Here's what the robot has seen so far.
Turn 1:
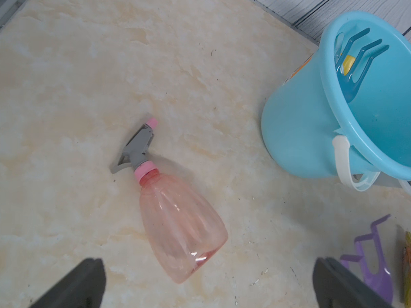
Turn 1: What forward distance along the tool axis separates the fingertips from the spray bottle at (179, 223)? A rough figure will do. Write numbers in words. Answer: One hundred eighteen millimetres
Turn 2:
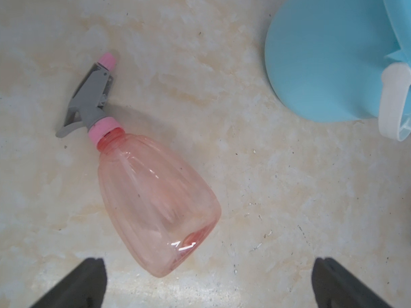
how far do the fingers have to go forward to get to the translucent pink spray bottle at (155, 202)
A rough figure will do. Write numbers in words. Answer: Seventy-four millimetres
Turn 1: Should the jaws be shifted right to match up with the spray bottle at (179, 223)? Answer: No
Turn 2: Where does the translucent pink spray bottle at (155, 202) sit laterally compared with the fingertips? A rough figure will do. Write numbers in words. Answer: Left by thirty-seven millimetres
